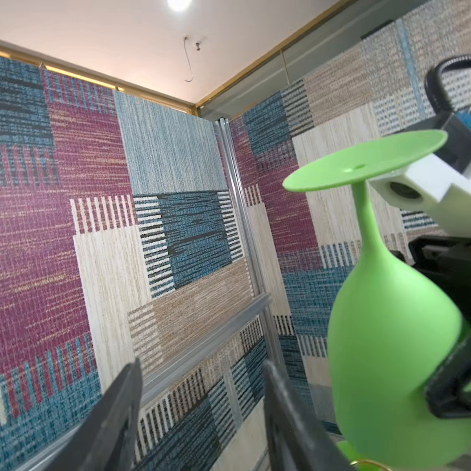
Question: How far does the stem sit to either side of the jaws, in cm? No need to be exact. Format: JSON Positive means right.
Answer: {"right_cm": 9}

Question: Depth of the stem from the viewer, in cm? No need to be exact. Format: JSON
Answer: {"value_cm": 14}

